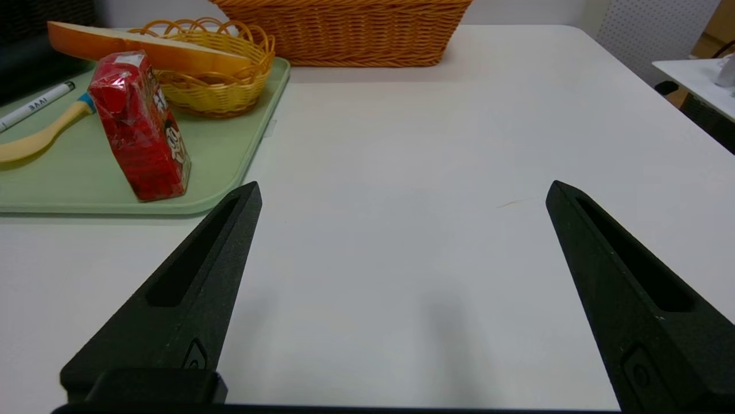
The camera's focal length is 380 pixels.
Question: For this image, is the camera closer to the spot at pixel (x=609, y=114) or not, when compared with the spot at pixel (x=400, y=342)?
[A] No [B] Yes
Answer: [A]

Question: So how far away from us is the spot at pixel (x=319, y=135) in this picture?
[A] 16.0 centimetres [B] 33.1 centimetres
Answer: [B]

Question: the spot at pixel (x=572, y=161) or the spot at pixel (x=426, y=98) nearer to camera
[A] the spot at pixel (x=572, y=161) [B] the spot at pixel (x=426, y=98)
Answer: [A]

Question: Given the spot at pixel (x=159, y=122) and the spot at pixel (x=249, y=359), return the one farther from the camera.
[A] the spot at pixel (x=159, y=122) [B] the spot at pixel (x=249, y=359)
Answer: [A]

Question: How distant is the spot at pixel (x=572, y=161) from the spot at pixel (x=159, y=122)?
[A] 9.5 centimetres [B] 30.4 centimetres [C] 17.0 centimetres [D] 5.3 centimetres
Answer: [B]

